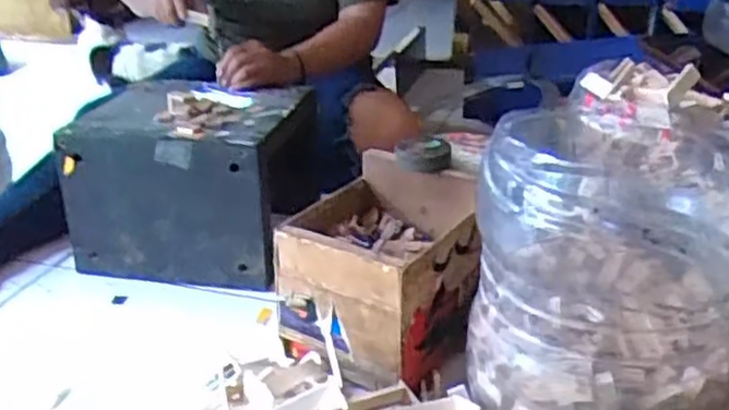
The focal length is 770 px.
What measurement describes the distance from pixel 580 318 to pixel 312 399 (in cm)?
24.6

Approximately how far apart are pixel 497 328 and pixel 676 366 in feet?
0.496

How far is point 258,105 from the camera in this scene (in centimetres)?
101.9

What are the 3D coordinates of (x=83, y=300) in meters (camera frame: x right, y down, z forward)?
(-0.351, 0.119, 0.965)

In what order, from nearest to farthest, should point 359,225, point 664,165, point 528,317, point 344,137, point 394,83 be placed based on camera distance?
point 528,317, point 664,165, point 359,225, point 344,137, point 394,83

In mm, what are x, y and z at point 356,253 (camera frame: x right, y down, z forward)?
(-8, 46, 736)

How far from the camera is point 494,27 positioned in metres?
1.637

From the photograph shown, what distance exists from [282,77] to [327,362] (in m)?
0.449

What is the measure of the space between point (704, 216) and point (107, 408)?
631mm

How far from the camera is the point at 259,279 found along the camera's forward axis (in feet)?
3.211

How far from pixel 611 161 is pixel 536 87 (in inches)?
22.70

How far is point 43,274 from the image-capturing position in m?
1.006

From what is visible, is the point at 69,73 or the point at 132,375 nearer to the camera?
the point at 132,375

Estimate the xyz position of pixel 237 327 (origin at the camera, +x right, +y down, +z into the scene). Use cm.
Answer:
(-15.2, 14.7, 92.2)

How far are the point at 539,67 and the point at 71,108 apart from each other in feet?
3.625

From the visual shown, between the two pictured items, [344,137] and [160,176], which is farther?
[344,137]

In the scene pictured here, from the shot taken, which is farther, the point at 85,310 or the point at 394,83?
the point at 394,83

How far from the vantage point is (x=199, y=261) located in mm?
978

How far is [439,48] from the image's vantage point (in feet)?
6.040

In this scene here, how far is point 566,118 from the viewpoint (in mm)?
800

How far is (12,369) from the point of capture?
0.834 metres

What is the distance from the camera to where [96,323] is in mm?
929

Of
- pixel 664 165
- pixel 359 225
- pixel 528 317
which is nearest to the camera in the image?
pixel 528 317
